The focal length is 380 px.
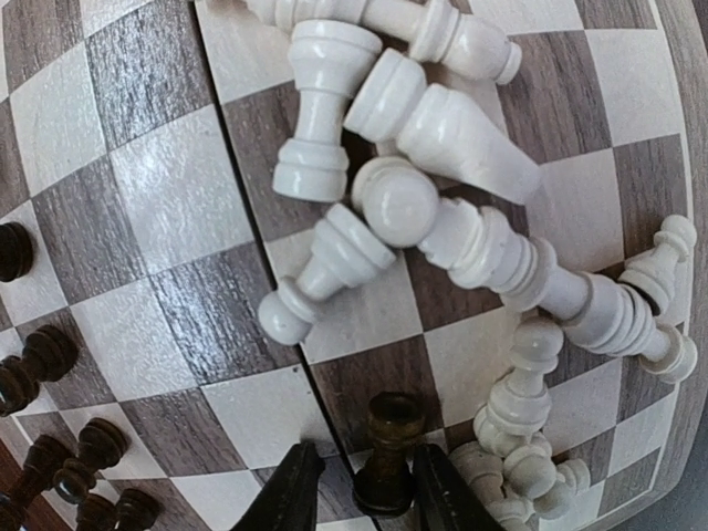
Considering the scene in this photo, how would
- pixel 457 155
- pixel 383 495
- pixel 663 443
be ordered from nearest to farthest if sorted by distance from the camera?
pixel 457 155, pixel 383 495, pixel 663 443

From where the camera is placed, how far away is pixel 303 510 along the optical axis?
78 mm

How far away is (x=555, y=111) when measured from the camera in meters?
0.07

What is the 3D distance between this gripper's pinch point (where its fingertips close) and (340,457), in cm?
0.7

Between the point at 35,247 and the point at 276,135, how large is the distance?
0.07m

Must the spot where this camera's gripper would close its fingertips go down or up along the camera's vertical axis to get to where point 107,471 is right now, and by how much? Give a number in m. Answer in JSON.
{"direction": "down", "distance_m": 0.017}

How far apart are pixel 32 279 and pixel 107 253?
31mm

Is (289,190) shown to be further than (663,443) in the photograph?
No

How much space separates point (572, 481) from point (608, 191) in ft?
0.29

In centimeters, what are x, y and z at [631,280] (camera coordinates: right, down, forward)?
(6.8, 0.4, 7.7)

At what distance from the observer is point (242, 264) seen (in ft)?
0.26

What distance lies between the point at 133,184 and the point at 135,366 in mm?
47

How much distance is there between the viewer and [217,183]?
74mm

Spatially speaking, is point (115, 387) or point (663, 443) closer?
point (115, 387)

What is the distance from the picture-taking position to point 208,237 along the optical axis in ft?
0.25

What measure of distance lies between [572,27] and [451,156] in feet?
0.17

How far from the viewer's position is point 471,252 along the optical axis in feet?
0.21

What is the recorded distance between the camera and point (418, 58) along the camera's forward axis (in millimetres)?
60

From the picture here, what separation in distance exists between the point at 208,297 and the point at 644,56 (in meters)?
0.13

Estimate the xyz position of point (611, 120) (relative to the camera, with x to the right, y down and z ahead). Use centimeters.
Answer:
(6.3, -3.6, 7.5)

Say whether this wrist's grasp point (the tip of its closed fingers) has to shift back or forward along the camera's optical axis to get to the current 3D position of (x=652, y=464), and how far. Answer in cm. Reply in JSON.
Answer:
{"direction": "forward", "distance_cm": 1.8}

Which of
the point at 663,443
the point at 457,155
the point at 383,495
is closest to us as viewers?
the point at 457,155

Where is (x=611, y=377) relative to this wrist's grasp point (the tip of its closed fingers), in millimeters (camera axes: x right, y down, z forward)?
(76, -19, 2)

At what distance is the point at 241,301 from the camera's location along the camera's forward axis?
8.1 cm

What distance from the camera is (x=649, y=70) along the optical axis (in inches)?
2.81

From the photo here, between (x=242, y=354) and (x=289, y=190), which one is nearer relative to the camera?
(x=289, y=190)

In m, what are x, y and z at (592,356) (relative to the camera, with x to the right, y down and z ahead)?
(0.067, 0.027, 0.092)
